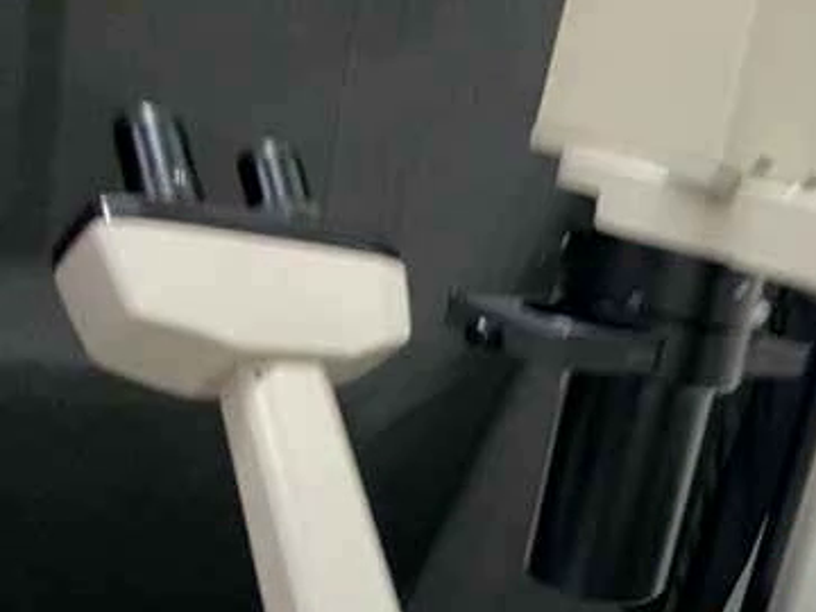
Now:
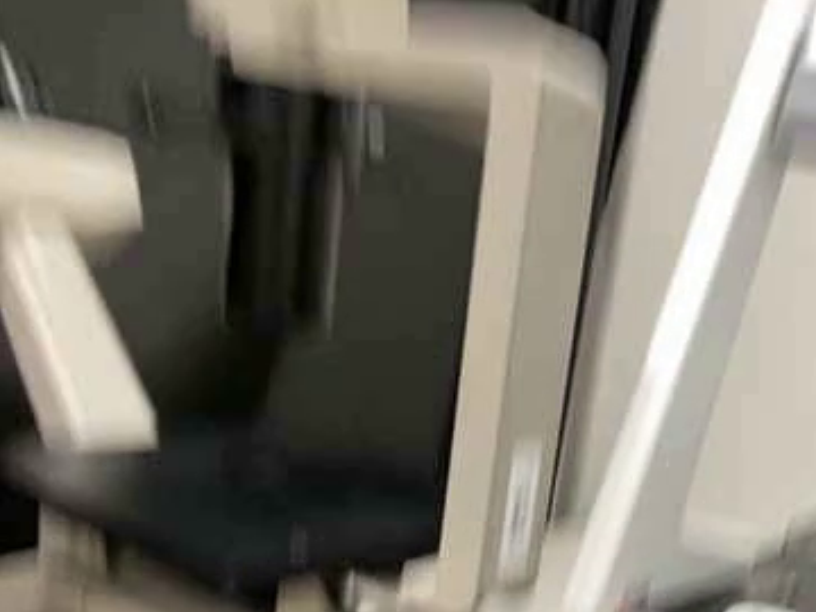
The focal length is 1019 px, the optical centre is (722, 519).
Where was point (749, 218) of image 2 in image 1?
out of view
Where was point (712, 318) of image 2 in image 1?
out of view
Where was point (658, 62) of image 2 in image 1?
out of view
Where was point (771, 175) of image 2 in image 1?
out of view
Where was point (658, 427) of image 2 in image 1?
out of view
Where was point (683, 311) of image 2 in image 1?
out of view
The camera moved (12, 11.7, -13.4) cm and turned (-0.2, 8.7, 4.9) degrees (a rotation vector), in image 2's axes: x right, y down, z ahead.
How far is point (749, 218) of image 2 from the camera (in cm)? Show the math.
Match in image 1: out of view, so can't triangulate
Depth by eye ≈ 43.7 cm
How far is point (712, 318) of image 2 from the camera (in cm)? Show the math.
Match in image 1: out of view, so can't triangulate
Depth by eye ≈ 43.7 cm
